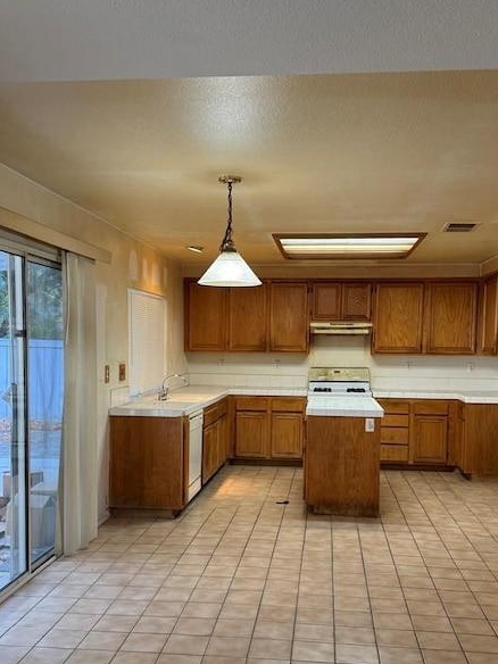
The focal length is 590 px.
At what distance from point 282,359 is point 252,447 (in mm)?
1207

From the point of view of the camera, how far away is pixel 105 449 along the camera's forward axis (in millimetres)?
4786

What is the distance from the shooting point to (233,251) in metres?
3.81

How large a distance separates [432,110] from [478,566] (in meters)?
2.86

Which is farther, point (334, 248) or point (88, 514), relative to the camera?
point (334, 248)

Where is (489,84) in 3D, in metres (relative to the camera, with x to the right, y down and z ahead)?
(0.89, -0.91, 2.27)

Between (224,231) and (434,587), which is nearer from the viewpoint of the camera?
(434,587)

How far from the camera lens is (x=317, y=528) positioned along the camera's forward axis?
464 centimetres

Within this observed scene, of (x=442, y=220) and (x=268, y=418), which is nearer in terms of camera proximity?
(x=442, y=220)

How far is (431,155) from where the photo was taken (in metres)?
3.10

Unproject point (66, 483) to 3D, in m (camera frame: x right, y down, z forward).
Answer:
(-1.22, 1.02, 3.95)

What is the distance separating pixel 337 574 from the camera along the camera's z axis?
12.0 feet

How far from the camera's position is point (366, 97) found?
243 cm

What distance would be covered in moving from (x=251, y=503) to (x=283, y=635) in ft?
8.39

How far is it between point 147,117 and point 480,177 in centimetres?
194

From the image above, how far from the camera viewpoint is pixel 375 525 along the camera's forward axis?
4.70m

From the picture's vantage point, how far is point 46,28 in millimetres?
1742

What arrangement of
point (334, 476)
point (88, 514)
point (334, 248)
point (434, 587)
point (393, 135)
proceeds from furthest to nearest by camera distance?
point (334, 248) > point (334, 476) > point (88, 514) > point (434, 587) > point (393, 135)

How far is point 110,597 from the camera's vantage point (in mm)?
3304

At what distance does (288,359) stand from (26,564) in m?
4.48

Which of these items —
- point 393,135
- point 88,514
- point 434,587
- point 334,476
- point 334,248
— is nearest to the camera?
point 393,135

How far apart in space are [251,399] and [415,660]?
4.59 meters

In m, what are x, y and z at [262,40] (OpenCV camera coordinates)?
(0.04, -0.81, 1.75)
